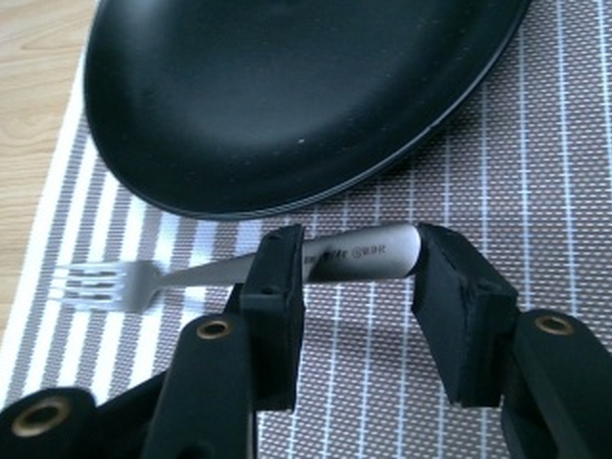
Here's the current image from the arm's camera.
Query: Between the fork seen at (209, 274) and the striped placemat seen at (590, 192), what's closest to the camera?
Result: the striped placemat
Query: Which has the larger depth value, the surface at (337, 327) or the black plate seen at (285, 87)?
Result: the black plate seen at (285, 87)
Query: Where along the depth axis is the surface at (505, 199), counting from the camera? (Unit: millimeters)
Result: 138 mm
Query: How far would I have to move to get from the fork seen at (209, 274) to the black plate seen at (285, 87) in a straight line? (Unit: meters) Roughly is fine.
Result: 0.09 m
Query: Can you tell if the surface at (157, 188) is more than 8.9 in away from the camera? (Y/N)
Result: N
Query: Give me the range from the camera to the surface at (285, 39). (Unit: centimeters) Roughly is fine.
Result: 19 cm
